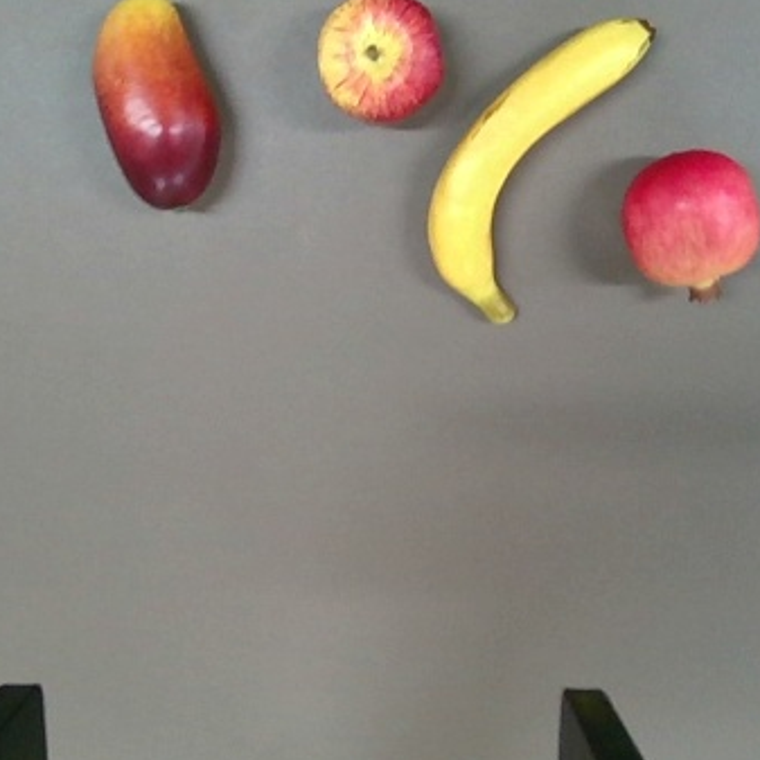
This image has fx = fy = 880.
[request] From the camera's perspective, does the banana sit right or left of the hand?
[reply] Right.
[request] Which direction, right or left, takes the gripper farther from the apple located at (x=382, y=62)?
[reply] Left.
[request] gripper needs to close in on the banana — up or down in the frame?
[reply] Up.
